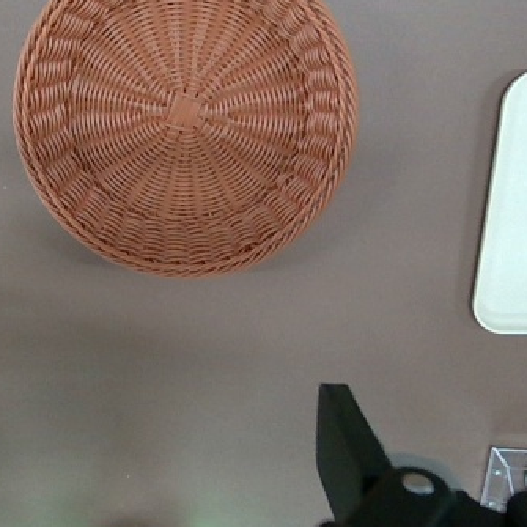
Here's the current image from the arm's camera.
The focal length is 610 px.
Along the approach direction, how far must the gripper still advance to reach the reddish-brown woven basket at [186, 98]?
Still 0.409 m.
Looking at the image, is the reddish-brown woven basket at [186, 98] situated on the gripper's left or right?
Right.
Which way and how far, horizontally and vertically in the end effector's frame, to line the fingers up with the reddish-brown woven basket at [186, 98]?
It's 0.013 m to the right and 0.075 m up.
